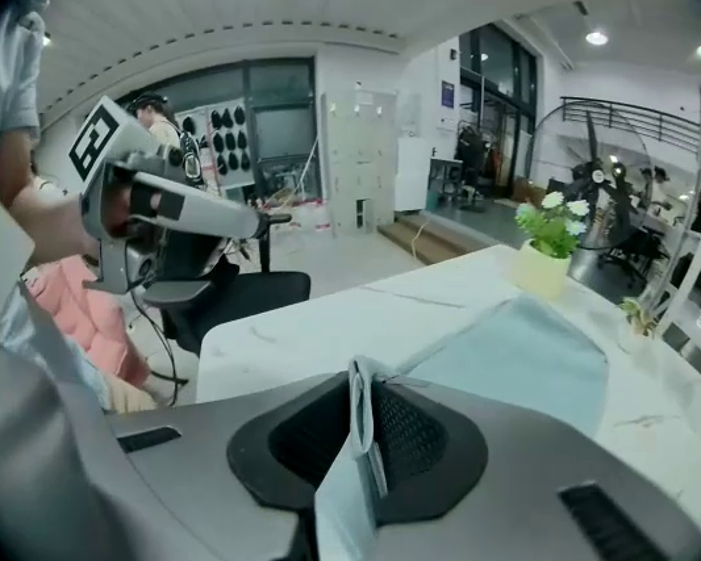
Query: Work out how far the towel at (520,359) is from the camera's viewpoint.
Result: About 0.18 metres.
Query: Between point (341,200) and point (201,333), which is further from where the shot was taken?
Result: Point (341,200).
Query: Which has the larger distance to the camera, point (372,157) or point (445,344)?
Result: Point (372,157).
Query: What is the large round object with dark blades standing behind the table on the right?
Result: An electric fan
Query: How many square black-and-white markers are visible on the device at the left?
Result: There is one such marker visible.
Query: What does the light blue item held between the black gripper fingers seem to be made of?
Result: It seems to be made of fabric.
